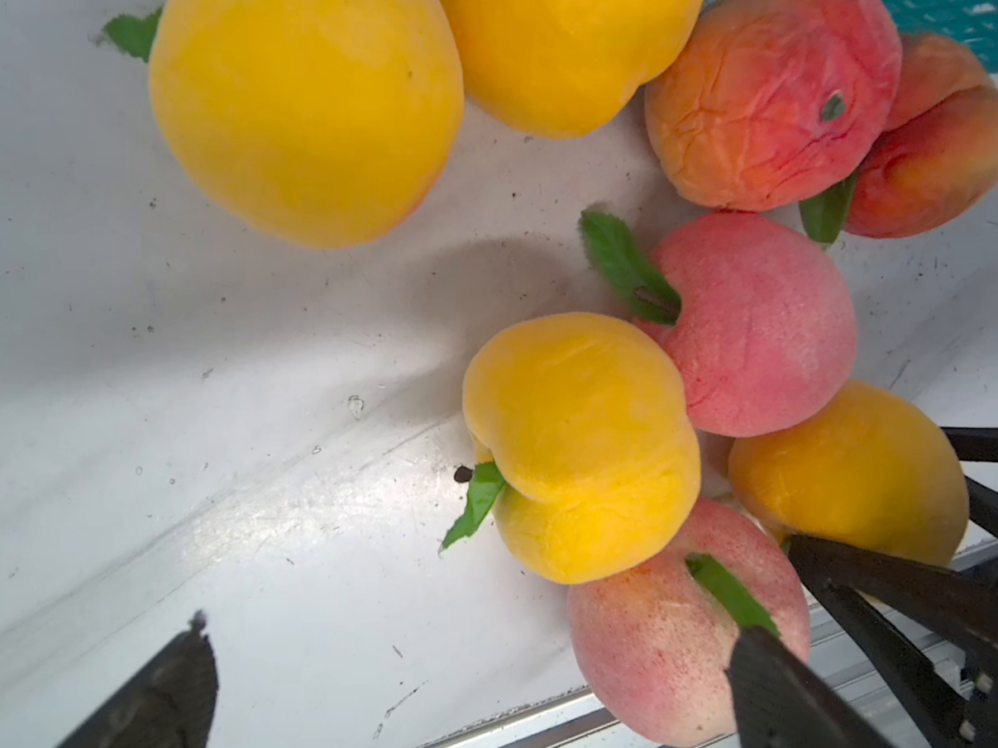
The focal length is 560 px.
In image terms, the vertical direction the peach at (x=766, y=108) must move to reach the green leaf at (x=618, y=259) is down.
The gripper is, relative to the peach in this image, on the left.
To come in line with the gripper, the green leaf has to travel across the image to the left.
